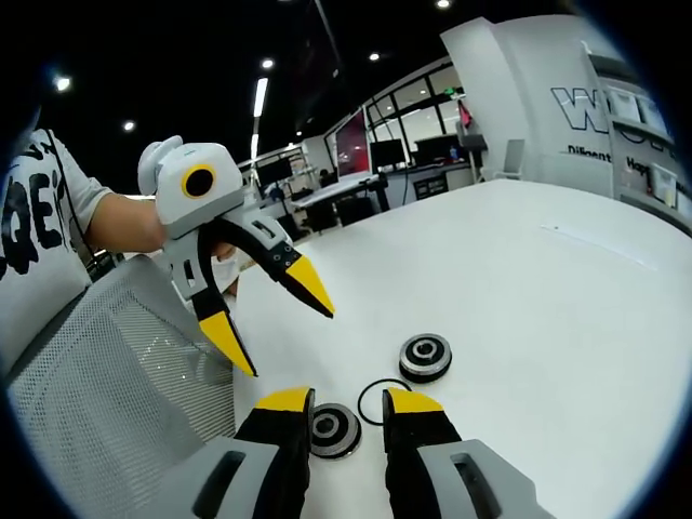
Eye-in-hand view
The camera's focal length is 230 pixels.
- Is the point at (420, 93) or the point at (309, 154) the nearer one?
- the point at (420, 93)
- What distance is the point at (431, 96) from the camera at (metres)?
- around 2.54 m
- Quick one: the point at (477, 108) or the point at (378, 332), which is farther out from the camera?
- the point at (477, 108)
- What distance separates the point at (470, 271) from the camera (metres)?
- around 0.28 m
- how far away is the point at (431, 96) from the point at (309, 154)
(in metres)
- around 2.92 m
